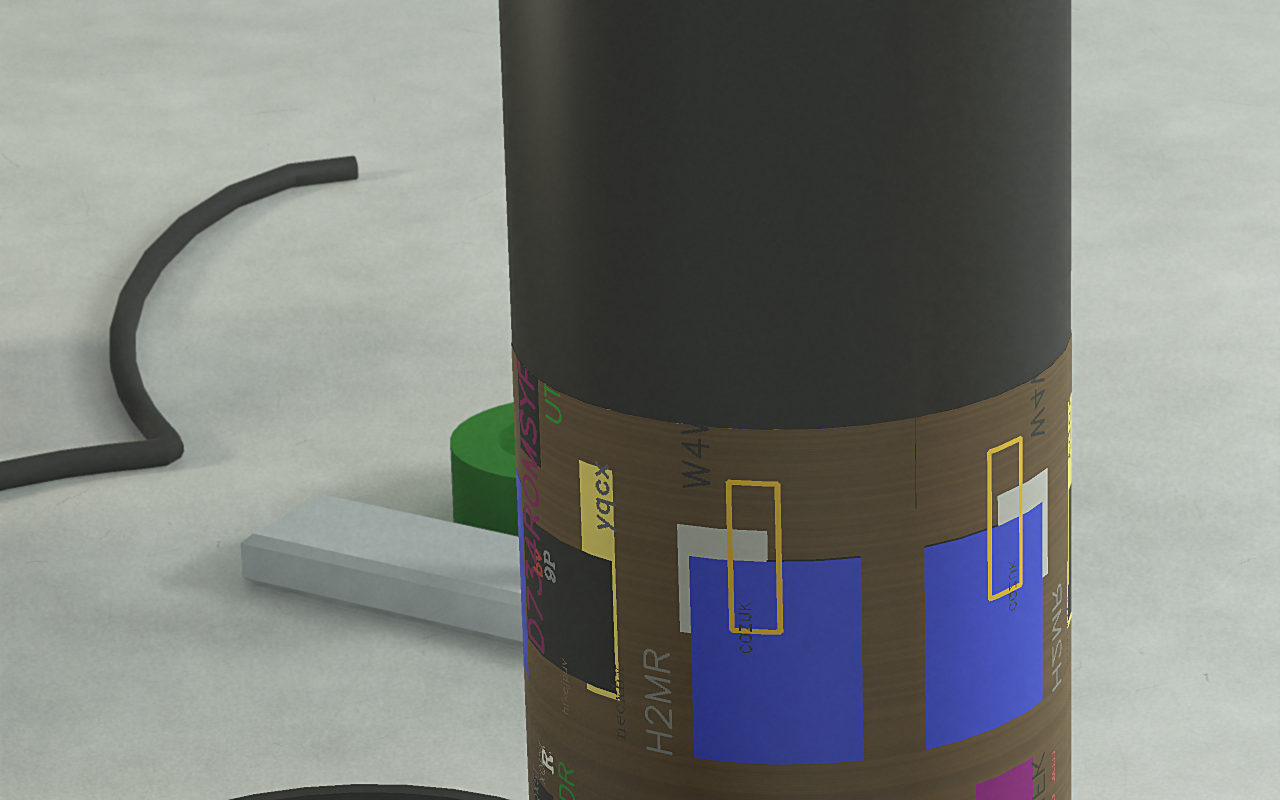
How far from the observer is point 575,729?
32.19 inches

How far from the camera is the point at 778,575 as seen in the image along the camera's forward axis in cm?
78.9

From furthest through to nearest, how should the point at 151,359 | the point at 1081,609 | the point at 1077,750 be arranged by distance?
1. the point at 151,359
2. the point at 1081,609
3. the point at 1077,750

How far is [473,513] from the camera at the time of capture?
115.0cm

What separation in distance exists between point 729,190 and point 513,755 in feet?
0.983

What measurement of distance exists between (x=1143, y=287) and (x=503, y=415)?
0.666 feet

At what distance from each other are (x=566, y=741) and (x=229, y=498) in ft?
1.226

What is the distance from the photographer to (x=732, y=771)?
802mm

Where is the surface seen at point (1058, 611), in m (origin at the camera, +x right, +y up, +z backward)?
(0.066, -0.033, -0.821)

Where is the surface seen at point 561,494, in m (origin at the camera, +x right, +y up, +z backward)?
(-0.012, -0.015, -0.805)

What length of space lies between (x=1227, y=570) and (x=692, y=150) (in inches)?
15.19

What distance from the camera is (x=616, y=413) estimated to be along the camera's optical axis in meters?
0.790

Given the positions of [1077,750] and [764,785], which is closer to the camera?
[764,785]

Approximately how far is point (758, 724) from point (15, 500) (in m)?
0.421

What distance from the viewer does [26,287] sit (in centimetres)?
132.4

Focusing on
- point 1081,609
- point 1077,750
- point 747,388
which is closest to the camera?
point 747,388

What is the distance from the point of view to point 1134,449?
47.11 inches

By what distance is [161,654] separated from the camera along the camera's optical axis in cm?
110.1

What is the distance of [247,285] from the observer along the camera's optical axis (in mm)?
1321

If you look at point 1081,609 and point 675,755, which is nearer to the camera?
point 675,755

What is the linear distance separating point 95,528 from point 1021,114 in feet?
1.421

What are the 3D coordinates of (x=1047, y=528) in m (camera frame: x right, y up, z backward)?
(0.063, -0.020, -0.811)

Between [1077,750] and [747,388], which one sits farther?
[1077,750]
